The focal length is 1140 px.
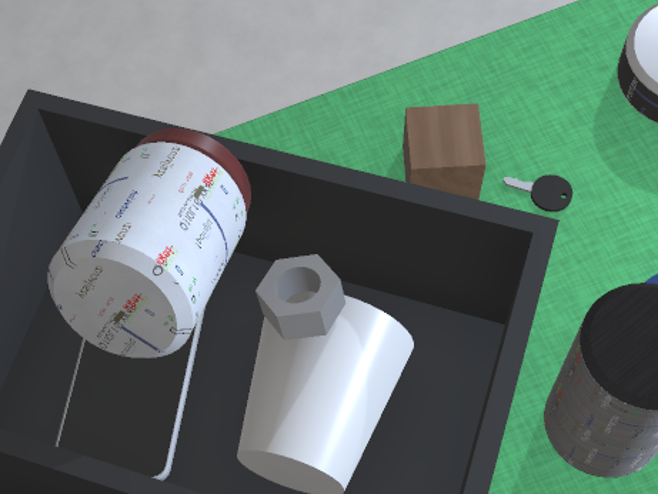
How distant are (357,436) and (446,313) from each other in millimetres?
126

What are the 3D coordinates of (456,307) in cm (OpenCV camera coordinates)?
(7.6, 3.6, 69.3)

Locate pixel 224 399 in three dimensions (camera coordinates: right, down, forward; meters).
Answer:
(-0.062, 0.090, 0.673)

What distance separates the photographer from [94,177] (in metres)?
0.686

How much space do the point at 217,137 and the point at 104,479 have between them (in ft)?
0.643

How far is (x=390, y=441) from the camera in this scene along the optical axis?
0.660 m

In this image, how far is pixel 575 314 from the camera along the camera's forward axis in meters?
0.699

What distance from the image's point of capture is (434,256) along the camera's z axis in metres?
0.643

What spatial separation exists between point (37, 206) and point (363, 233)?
193mm

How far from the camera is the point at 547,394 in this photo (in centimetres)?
67.6

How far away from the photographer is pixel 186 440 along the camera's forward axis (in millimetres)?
662

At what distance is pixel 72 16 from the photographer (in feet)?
6.585

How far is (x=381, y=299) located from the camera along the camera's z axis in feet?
2.303

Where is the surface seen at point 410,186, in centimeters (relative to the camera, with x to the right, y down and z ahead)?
(4.2, -3.2, 60.3)

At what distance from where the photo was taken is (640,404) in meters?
0.547
